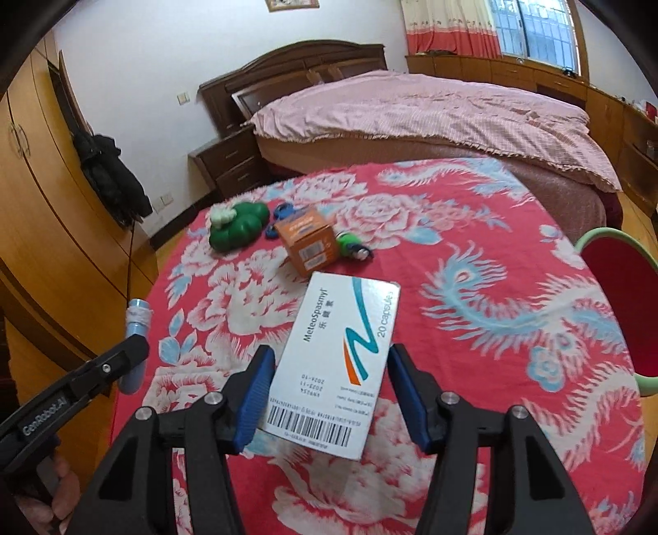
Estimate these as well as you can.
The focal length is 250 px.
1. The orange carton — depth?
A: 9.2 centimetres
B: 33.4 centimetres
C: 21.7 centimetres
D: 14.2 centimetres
C
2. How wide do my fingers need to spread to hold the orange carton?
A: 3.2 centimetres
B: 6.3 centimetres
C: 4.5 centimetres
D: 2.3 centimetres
C
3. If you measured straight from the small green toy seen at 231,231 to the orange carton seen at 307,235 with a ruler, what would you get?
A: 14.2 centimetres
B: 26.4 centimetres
A
